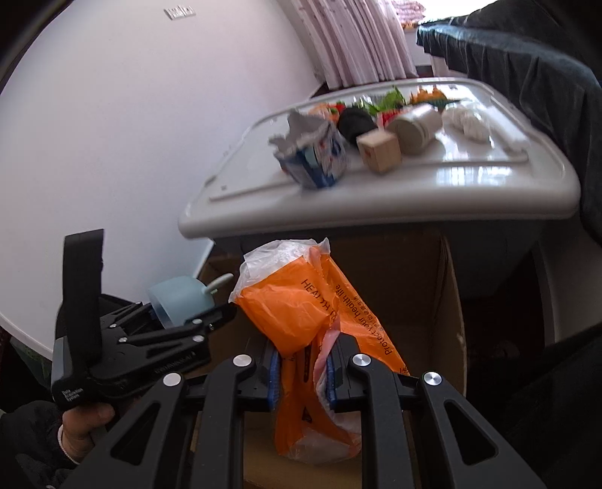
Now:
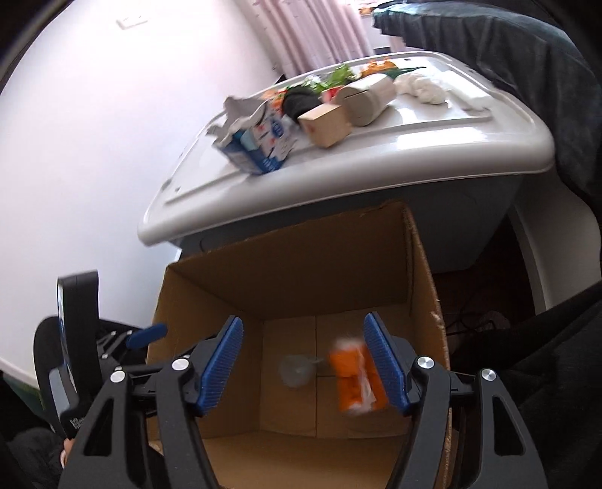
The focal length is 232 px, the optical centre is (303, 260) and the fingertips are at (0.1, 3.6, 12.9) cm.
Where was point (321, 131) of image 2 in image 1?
[376, 158]
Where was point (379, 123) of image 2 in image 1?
[426, 153]
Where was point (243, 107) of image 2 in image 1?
[308, 124]
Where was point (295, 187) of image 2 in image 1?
[349, 207]
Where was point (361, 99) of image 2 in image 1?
[412, 130]
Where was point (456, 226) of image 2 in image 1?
[484, 257]
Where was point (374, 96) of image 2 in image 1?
[424, 126]
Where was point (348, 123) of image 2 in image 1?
[399, 151]
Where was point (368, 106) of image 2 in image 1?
[418, 137]
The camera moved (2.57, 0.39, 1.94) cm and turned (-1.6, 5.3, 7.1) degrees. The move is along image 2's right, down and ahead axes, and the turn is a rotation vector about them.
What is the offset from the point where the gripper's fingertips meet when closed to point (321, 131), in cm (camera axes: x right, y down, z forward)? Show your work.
Same point in image 1: (376, 158)
Lens distortion: too large to triangulate
Depth by eye ~ 20.4 cm
Right of the camera ~ 1.7 cm
Down from the camera ~ -12.7 cm
Offset = (right, down, depth) - fingertips = (1.7, -12.7, 20.4) - (0.1, 3.6, 12.9) = (1.6, -16.3, 7.5) cm
Is that point where the fingertips would close? no
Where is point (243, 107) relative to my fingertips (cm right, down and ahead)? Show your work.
Same point in image 1: (308, 124)
Lens distortion: too large to triangulate
Depth by eye ~ 19.0 cm
Right of the camera ~ -6.0 cm
Down from the camera ~ -15.4 cm
Offset = (right, down, depth) - fingertips = (-6.0, -15.4, 19.0) - (0.1, 3.6, 12.9) = (-6.1, -19.0, 6.1) cm
Is that point where the fingertips would close? no
